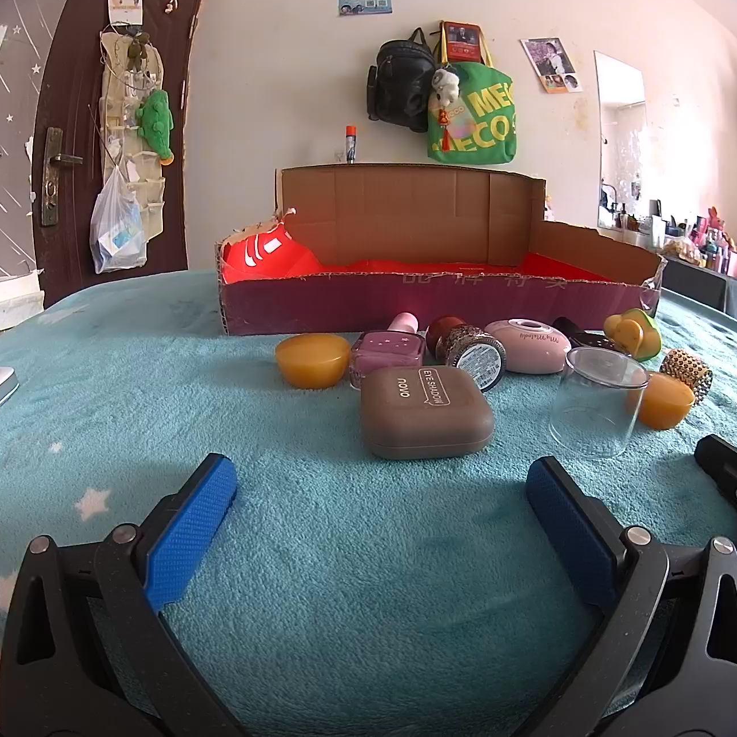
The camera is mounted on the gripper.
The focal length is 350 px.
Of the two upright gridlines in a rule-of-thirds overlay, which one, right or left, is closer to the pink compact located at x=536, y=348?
Right.

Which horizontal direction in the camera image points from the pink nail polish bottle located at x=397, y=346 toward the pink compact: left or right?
Right.

